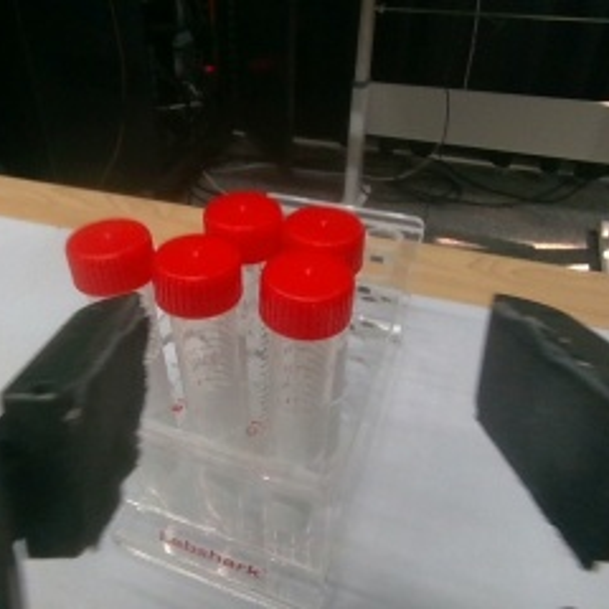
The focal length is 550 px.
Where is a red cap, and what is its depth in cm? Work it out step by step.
Location: (196, 260)
Endpoints: (153, 277), (239, 277)
Span in pixels = 239 - 153 = 86 px
Real span ~ 1.9 cm
Distance from the camera = focal length * real span / span in pixels = 550 * 1.9 / 86 = 12.2 cm
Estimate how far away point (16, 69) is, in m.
1.424
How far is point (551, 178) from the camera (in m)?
1.876
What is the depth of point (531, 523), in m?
0.207
